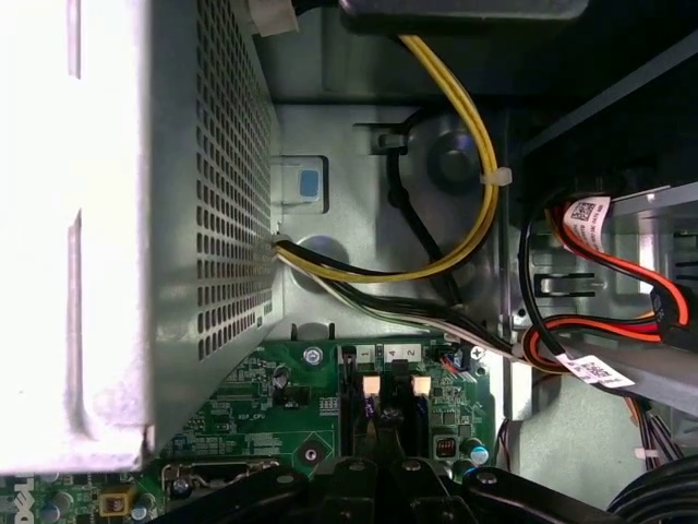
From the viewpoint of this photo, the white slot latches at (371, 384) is 7.3 inches away.
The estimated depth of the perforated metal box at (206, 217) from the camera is 2.8 inches.
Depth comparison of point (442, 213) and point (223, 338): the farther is point (442, 213).
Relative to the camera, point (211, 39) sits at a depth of 3.0 inches.
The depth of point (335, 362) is 7.5 inches.
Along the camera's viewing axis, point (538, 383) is 8.2 inches out.
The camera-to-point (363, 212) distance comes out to 7.9 inches.
